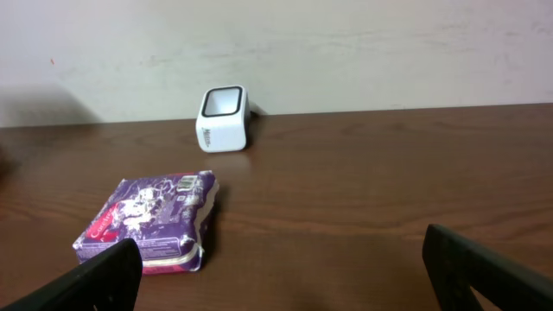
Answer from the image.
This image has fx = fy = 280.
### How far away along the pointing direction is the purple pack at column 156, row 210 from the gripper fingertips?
17.5 cm.

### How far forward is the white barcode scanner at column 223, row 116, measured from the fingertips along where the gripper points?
40.6 cm.

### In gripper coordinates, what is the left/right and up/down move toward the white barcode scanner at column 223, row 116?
Left: 9.2 cm; down: 7.3 cm.

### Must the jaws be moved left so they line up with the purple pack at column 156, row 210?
Yes.

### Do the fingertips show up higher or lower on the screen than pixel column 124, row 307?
Higher.

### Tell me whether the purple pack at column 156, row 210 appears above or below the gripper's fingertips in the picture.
Above.

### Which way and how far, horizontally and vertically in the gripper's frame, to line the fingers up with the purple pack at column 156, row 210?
Left: 12.7 cm; down: 10.8 cm.

